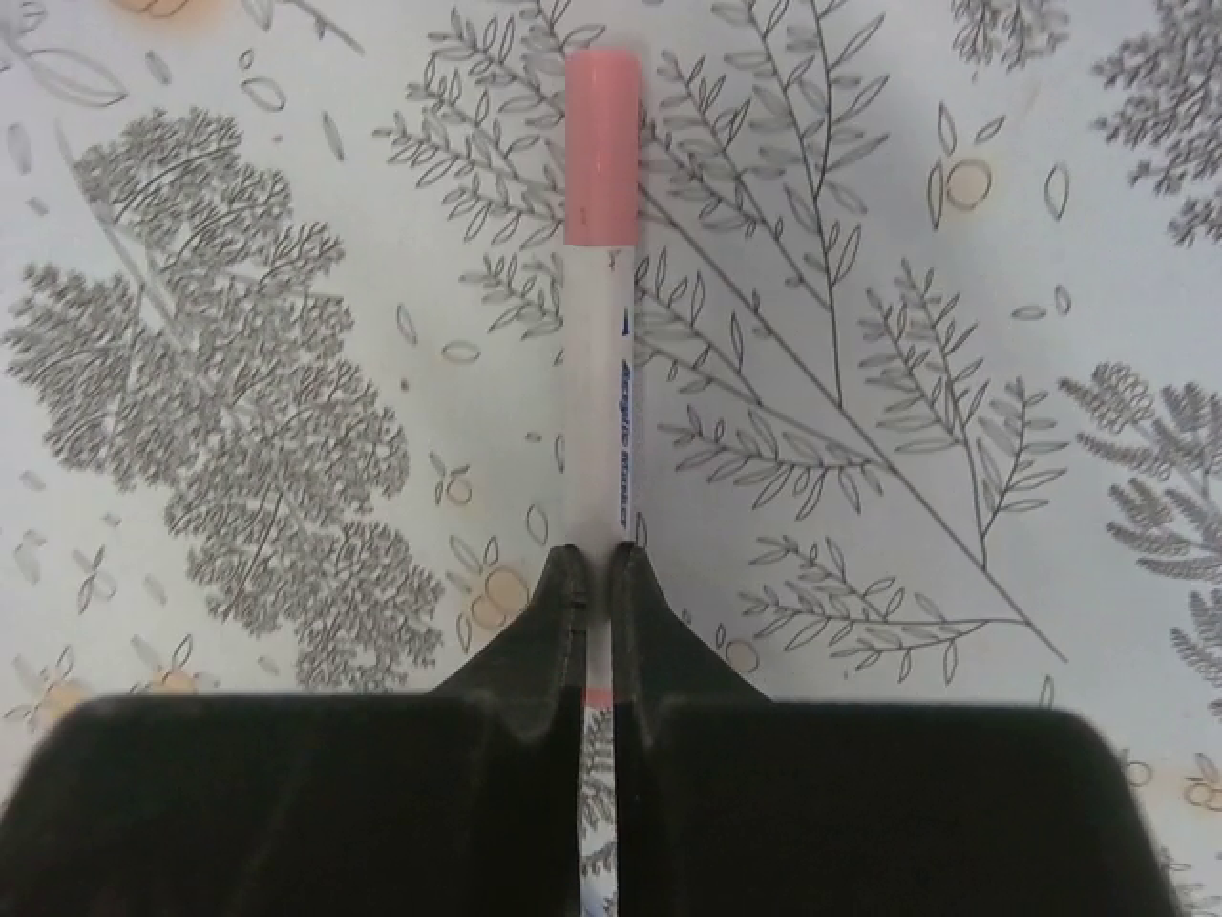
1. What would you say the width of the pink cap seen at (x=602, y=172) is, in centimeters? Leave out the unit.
1.3
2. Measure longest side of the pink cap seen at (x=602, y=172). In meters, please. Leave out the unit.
0.031
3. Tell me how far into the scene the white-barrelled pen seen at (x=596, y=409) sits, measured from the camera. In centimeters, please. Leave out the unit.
13.9
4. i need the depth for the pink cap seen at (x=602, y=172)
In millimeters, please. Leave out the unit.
125
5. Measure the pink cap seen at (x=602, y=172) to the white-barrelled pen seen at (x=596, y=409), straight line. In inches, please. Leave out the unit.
1.6
